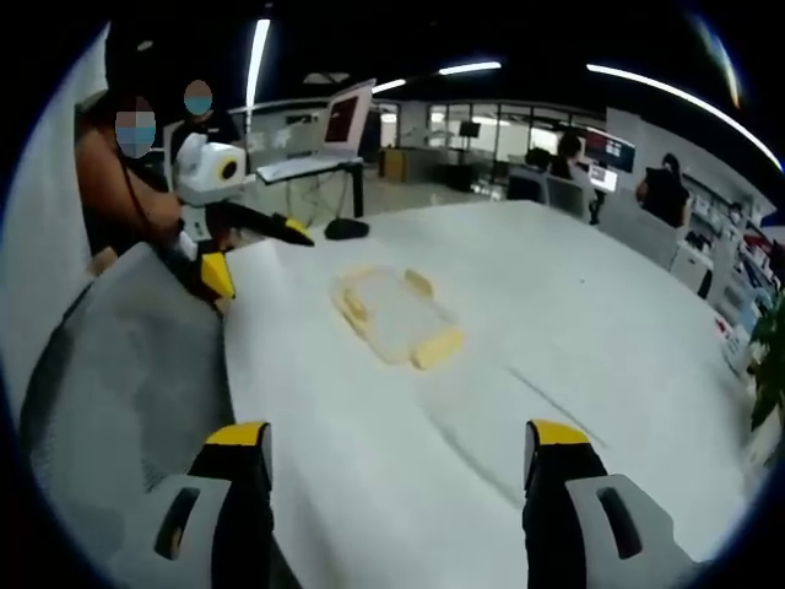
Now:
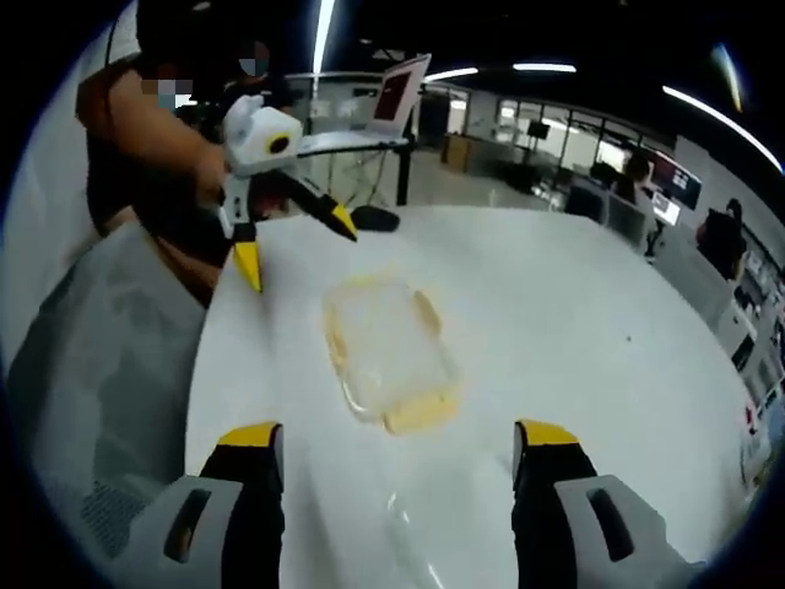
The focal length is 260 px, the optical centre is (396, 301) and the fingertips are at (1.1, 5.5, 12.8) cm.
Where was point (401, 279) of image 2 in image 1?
[389, 268]
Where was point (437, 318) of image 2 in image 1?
[432, 284]
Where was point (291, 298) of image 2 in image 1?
[300, 291]
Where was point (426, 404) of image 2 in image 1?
[439, 345]
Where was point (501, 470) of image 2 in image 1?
[513, 379]
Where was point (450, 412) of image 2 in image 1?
[460, 348]
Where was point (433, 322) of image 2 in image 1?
[428, 288]
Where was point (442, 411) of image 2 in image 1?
[453, 348]
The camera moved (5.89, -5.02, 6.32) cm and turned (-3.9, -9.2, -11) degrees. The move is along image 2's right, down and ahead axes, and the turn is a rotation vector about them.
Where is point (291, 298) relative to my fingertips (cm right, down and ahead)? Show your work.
Same point in image 1: (300, 291)
Lens distortion: small
Without the rotation = (300, 291) rotated by (3.9, 9.2, 11) degrees = (350, 260)
Parallax in x = 350 - 291 = 59 px
Pixels from centre = 350 - 396 = -46 px
Depth = (focal length * move right - pixels from centre * move ahead) / parallax = (260 * 5.89 - (-46) * 6.32) / 59 = (1531.4 - (-290.72)) / 59 = 1822.12 / 59 = 30.9 cm
Right of the camera: about -13.2 cm
Down from the camera: about -0.4 cm
From the fingertips = (right, down, depth) - fingertips = (-13.2, -0.4, 30.9) - (1.1, 5.5, 12.8) = (-14.3, -5.9, 18.1) cm
Would the fingertips close on that exact spot? no
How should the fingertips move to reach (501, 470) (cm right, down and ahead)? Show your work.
Same point in image 1: (513, 379)
Lens distortion: too large to triangulate
Depth: about 16.8 cm
Right of the camera: about 8.6 cm
Down from the camera: about 13.9 cm
From the fingertips = (right, down, depth) - fingertips = (8.6, 13.9, 16.8) - (1.1, 5.5, 12.8) = (7.5, 8.4, 4.0) cm
Would the fingertips close on that exact spot? no
